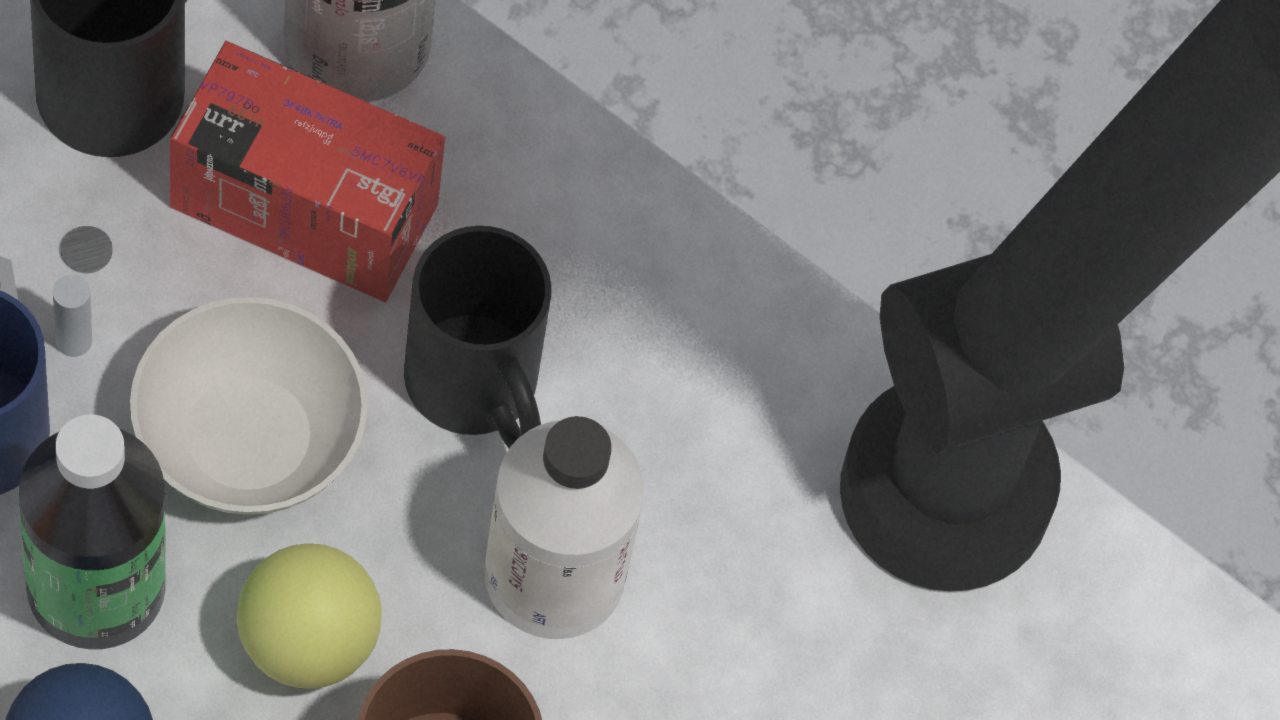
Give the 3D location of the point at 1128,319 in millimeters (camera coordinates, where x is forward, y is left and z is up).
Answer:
(3190, -334, 28)

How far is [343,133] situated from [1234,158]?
2.070ft

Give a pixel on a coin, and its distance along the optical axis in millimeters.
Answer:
(86, 249), 2275 millimeters

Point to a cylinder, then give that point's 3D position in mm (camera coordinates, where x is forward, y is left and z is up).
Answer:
(72, 315), at (2211, 268, 21)

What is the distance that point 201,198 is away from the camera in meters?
2.266

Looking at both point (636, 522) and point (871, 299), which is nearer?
point (636, 522)

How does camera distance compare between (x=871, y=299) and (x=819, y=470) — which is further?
(x=871, y=299)

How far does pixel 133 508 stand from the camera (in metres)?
2.085

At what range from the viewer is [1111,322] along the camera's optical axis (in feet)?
6.434

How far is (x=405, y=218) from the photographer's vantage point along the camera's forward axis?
2.229 meters

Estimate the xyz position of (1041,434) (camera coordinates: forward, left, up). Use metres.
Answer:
(2.241, -0.193, -0.036)

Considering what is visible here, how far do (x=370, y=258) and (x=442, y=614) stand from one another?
17.6 cm

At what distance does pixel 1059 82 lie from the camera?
3.266 metres

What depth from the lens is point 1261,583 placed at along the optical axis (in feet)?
10.217

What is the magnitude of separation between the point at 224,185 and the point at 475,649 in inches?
10.03

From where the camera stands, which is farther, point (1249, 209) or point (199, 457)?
point (1249, 209)

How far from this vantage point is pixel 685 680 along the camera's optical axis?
2208 millimetres

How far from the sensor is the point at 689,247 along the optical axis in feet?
7.568

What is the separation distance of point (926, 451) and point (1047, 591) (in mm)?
121
